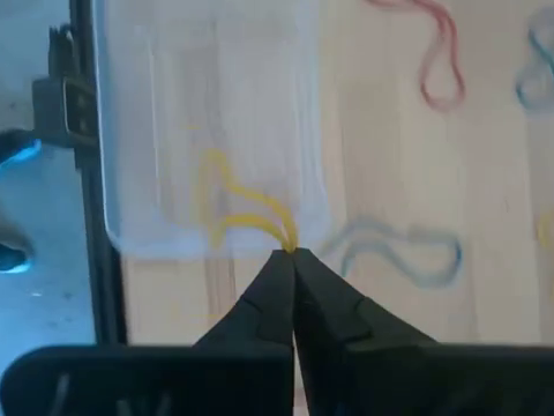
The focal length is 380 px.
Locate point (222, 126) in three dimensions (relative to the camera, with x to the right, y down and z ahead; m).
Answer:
(-0.045, -0.065, 0.299)

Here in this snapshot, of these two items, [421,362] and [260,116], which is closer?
[421,362]

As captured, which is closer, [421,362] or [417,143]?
[421,362]

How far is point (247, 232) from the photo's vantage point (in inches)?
11.90

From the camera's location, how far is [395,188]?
303mm

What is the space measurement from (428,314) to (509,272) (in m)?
0.07

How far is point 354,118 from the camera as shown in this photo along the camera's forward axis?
301 mm

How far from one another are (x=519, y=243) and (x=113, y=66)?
13.84 inches

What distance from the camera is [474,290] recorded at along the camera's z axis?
1.006 feet

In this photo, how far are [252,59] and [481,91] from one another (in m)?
0.18

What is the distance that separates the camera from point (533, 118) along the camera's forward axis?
11.98 inches

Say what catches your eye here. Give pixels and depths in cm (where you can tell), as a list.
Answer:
- yellow rubber band [227,208]
- bin [107,173]: 29.8 cm

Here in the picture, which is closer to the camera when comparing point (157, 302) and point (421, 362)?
point (421, 362)

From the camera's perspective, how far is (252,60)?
0.978 feet

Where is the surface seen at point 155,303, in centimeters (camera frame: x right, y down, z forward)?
(-10.1, 7.9, 30.3)

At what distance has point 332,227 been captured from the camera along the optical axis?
0.30 meters

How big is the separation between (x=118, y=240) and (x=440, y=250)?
25.9cm

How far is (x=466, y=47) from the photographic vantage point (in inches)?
11.89
